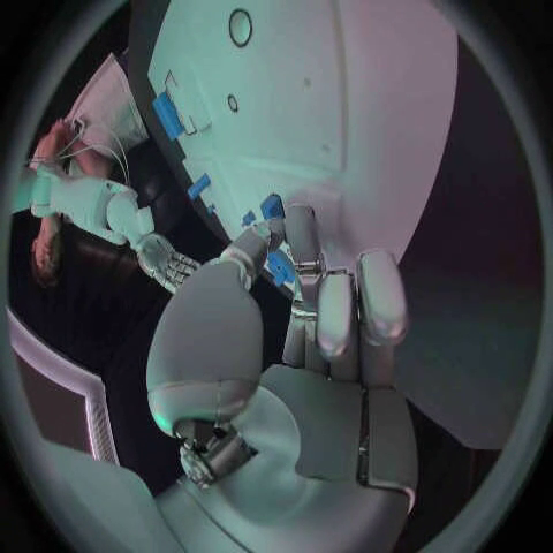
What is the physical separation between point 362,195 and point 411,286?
0.238ft

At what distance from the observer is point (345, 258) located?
13.0 cm

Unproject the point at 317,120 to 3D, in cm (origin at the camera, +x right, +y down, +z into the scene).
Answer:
(2.1, -6.8, 6.8)

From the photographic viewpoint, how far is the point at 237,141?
0.124 meters

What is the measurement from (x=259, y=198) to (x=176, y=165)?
38.2cm

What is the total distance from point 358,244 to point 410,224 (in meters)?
0.043

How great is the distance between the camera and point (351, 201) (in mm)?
91

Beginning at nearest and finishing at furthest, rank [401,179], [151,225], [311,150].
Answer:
[401,179] < [311,150] < [151,225]

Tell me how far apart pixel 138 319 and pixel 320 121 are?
1.238 m

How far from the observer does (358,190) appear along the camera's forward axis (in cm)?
8.3

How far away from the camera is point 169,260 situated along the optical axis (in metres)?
0.345

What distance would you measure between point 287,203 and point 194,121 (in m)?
0.128

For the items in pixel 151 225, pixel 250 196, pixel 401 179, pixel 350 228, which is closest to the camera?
pixel 401 179

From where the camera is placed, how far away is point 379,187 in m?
0.072

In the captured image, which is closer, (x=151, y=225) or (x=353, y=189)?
(x=353, y=189)

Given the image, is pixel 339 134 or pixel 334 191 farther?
pixel 334 191

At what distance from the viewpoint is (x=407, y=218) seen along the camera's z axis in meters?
0.070

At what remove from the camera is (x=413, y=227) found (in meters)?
0.070

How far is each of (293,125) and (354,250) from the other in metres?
0.087

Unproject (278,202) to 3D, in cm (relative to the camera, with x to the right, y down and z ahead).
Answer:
(0.0, -5.3, 13.4)

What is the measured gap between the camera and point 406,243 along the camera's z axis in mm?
80

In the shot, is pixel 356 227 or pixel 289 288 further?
pixel 289 288

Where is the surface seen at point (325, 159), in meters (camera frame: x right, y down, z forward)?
(0.028, -0.056, 0.082)
